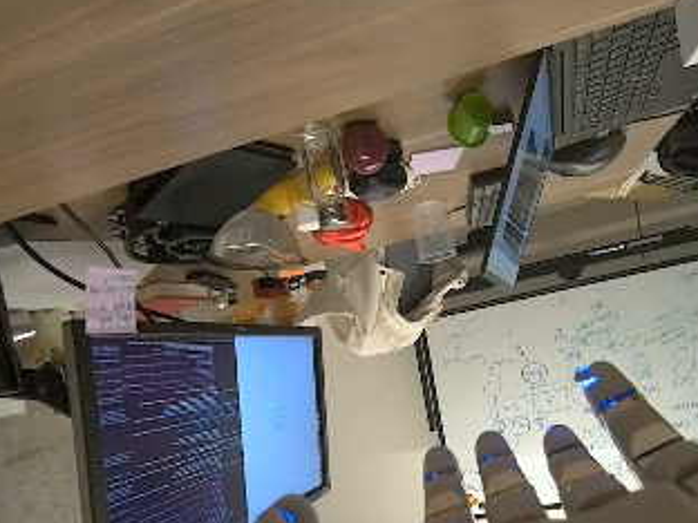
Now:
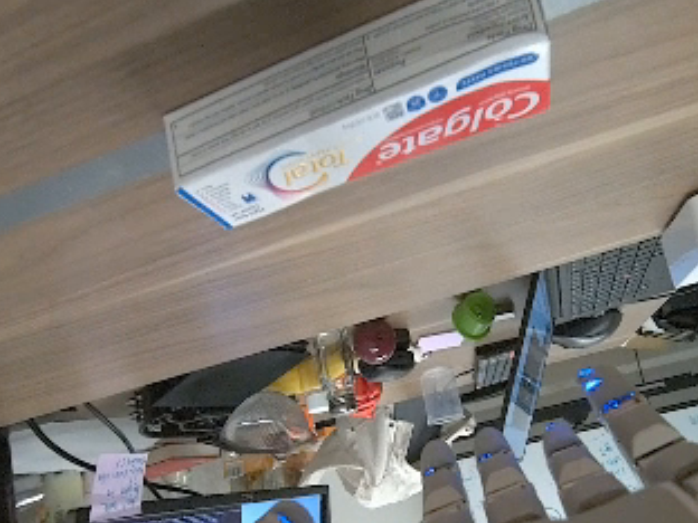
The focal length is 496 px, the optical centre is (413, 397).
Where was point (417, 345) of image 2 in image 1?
[409, 163]
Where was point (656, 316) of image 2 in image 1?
[661, 151]
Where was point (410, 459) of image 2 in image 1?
[401, 311]
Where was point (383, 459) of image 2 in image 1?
[374, 307]
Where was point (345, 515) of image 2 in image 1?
[338, 364]
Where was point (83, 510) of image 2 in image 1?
[78, 322]
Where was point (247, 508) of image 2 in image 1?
[241, 341]
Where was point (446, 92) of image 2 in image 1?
out of view
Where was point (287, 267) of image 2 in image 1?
[267, 11]
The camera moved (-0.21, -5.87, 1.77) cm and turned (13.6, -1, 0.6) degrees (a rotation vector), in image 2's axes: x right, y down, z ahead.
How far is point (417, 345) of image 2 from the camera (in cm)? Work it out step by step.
Match in image 1: (409, 163)
Lens distortion: small, but non-square pixels can throw off triangulation
Depth by eye ≈ 76.2 cm
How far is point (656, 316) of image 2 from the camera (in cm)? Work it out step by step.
Match in image 1: (661, 151)
Lens distortion: small, but non-square pixels can throw off triangulation
Depth by eye ≈ 129.1 cm
